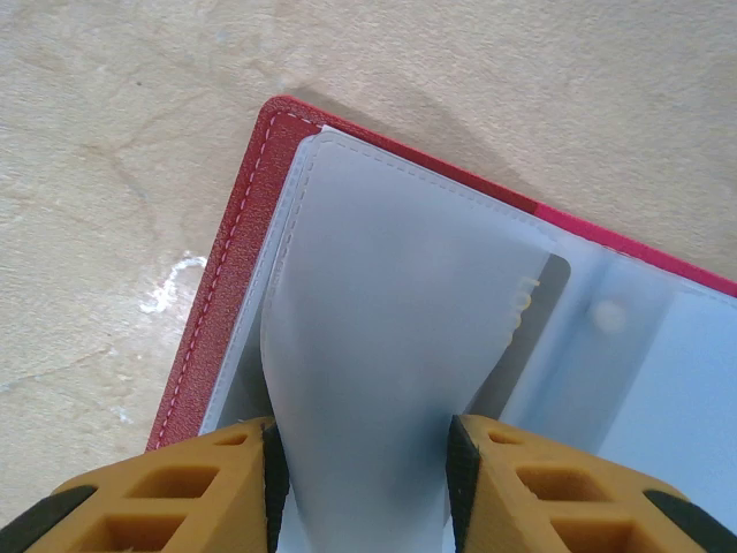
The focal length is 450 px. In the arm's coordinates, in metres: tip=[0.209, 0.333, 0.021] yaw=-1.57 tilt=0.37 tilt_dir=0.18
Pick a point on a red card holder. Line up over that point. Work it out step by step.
Red card holder: pixel (236, 248)
Going straight down, the gripper lands at: (369, 437)
Error right in the picture ≈ -0.029 m
Error up in the picture ≈ 0.039 m
Picture right, in the arm's axes = (cos(yaw), sin(yaw)) = (cos(-1.57), sin(-1.57)) = (0.001, -1.000)
Picture up, in the arm's axes = (-sin(yaw), cos(yaw)) = (1.000, 0.001)
Move = error right × picture right + error up × picture up = -0.029 × (0.001, -1.000) + 0.039 × (1.000, 0.001) = (0.039, 0.029) m
Goal = tip + move = (0.209, 0.333) + (0.039, 0.029) = (0.248, 0.362) m
Distance to move = √(0.039² + 0.029²) = 0.049 m
Lined up before the move (within 0.02 m)? 0.049 ≥ 0.02, so no
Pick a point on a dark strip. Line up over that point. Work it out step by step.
Dark strip: pixel (554, 277)
Going straight down, the gripper lands at: (369, 437)
Error right in the picture ≈ 0.037 m
Error up in the picture ≈ 0.033 m
Picture right, in the arm's axes = (cos(yaw), sin(yaw)) = (cos(-1.57), sin(-1.57)) = (0.001, -1.000)
Picture up, in the arm's axes = (-sin(yaw), cos(yaw)) = (1.000, 0.001)
Move = error right × picture right + error up × picture up = 0.037 × (0.001, -1.000) + 0.033 × (1.000, 0.001) = (0.033, -0.037) m
Goal = tip + move = (0.209, 0.333) + (0.033, -0.037) = (0.242, 0.296) m
Distance to move = √(0.033² + (-0.037)²) = 0.050 m
Lined up before the move (within 0.02 m)? 0.050 ≥ 0.02, so no
